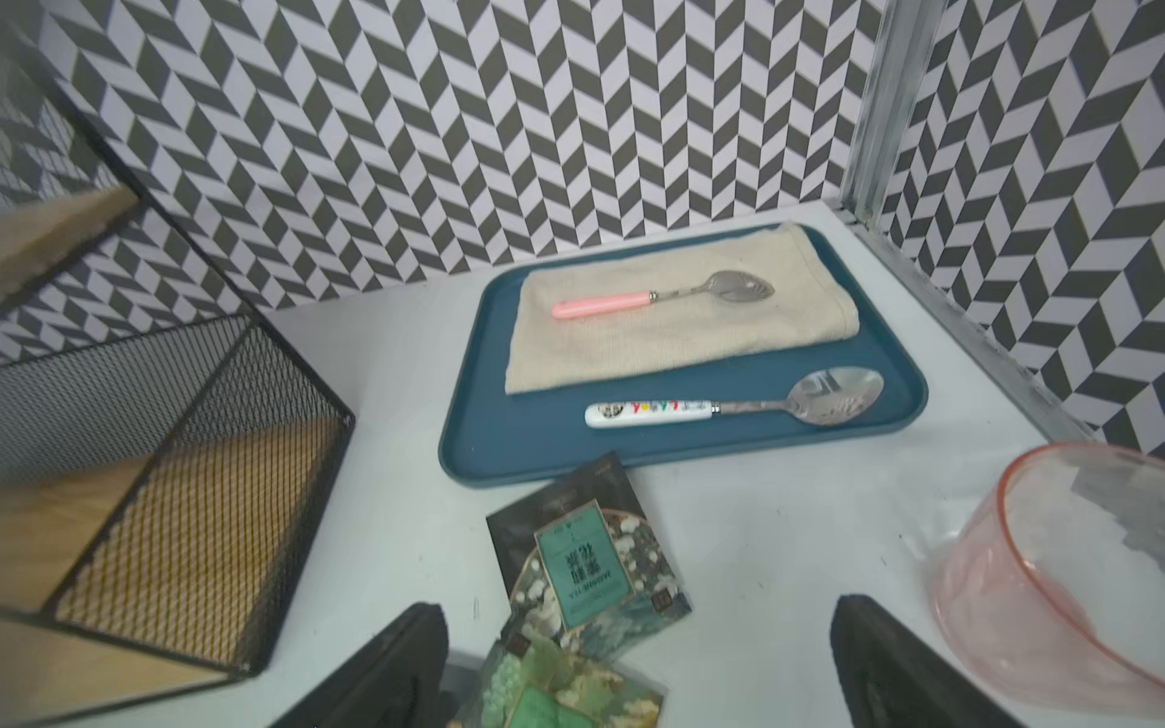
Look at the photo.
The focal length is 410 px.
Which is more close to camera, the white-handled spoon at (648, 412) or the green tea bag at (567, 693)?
The green tea bag.
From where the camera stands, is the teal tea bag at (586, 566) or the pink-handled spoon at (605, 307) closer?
The teal tea bag.
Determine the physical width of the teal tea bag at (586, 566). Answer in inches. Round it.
3 inches.
